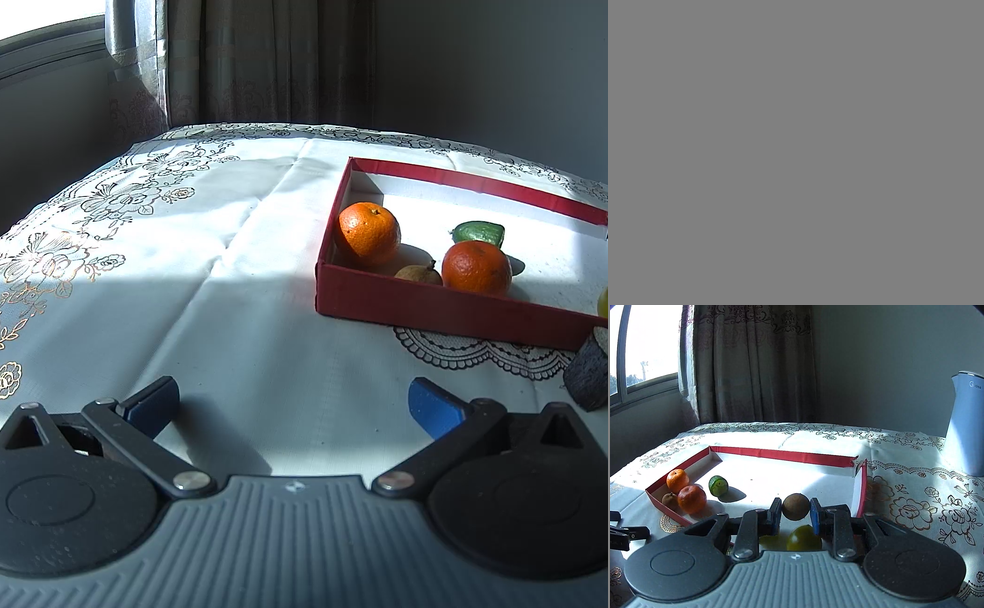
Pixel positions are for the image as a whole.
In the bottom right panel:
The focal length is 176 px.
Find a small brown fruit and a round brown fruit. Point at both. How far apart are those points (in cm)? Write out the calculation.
Small brown fruit: pixel (670, 500), depth ≈ 20.6 cm
Round brown fruit: pixel (795, 506), depth ≈ 12.2 cm
Difference in the image plane ≈ 18.9 cm
Depth difference = 20.6 − 12.2 = 8.4 cm
Straight-line distance = √(difference in the image plane² + depth difference²) = √(18.9² + 8.4²) = 20.7 cm
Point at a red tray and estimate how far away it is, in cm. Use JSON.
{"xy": [782, 454], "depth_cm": 30.9}
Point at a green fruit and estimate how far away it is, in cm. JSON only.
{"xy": [718, 486], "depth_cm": 24.0}
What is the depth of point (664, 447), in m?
0.491
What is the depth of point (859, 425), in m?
1.113
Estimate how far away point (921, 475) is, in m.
0.269
